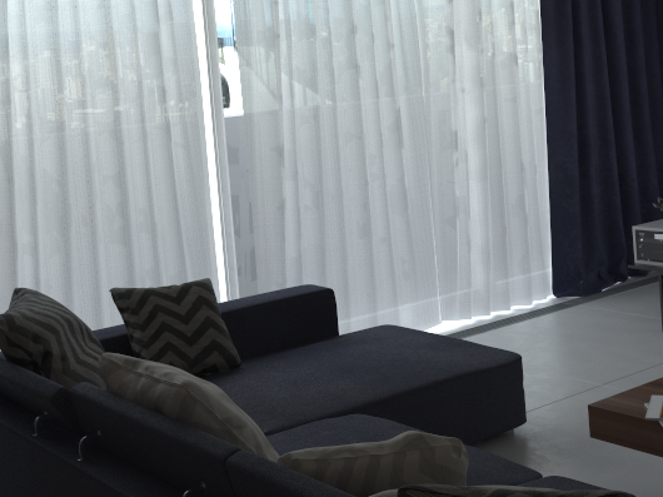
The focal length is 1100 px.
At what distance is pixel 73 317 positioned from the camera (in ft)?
12.4

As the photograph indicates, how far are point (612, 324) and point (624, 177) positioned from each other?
130 cm

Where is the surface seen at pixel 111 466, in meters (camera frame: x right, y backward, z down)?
(-0.57, -2.93, 0.56)

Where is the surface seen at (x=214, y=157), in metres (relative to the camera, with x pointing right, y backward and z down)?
(-0.55, -5.14, -0.43)

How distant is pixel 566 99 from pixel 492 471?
368 cm

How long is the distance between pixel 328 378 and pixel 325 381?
2 cm

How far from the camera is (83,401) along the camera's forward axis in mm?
3020

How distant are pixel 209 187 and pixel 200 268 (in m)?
0.37

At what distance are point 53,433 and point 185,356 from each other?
89cm

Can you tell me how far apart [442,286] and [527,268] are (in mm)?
612

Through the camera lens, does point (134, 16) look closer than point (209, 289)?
No

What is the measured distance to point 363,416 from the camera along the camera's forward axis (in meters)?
3.66

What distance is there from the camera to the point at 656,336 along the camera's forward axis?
5.46m

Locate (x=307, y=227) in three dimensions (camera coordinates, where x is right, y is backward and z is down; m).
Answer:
(-0.12, -5.36, -0.10)

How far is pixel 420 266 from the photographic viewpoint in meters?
5.80

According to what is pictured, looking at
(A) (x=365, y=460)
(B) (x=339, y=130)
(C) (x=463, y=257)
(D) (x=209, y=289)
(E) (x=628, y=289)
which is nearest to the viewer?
(A) (x=365, y=460)

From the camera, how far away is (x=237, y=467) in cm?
240

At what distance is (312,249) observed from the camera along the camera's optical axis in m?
5.37

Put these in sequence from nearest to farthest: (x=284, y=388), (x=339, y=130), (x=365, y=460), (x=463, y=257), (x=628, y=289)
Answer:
(x=365, y=460)
(x=284, y=388)
(x=339, y=130)
(x=463, y=257)
(x=628, y=289)

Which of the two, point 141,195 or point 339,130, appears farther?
point 339,130

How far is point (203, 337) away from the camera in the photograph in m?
4.13

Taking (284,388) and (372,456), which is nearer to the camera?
(372,456)

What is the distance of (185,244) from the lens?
16.4 feet
